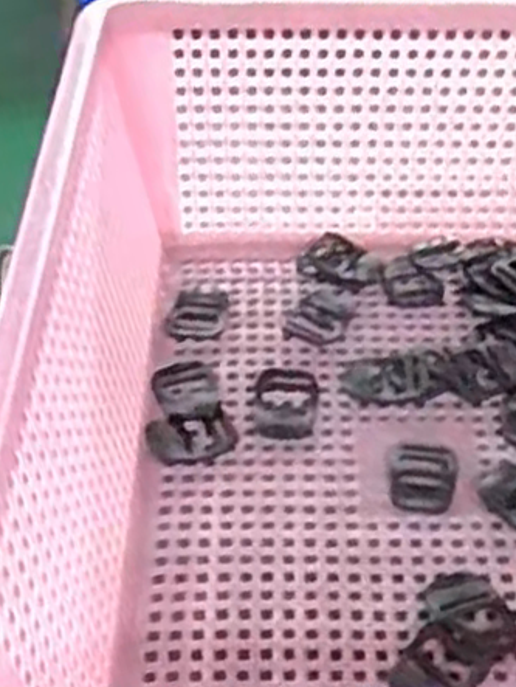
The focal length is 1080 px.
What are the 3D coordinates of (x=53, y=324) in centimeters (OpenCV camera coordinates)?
(-7.3, -0.6, 39.0)

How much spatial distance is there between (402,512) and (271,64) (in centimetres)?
24.6

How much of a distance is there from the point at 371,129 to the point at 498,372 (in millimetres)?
151

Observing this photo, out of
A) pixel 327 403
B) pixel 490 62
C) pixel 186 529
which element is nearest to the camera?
pixel 186 529

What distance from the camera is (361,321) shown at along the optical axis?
0.554m

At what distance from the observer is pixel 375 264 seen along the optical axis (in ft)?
1.916

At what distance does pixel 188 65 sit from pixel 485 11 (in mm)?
151

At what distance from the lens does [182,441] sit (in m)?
0.489

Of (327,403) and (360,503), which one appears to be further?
(327,403)

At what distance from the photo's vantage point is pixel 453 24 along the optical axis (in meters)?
0.546

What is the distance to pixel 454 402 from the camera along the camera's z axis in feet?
1.662

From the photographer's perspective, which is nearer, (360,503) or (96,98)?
(360,503)

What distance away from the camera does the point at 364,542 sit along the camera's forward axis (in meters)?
0.448

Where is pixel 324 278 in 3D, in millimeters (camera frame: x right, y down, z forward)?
(36, -35, 580)

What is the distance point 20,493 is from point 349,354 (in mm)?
239

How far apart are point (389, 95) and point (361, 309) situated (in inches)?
4.43

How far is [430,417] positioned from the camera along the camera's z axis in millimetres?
500

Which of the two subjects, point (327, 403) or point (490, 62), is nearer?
point (327, 403)

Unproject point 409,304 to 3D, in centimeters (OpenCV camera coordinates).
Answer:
(8.0, -2.0, 56.9)

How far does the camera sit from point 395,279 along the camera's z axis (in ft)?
1.902

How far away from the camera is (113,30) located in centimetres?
55.2

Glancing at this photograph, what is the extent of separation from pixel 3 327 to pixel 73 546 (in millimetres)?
83

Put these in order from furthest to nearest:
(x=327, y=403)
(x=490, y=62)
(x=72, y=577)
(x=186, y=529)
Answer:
(x=490, y=62)
(x=327, y=403)
(x=186, y=529)
(x=72, y=577)
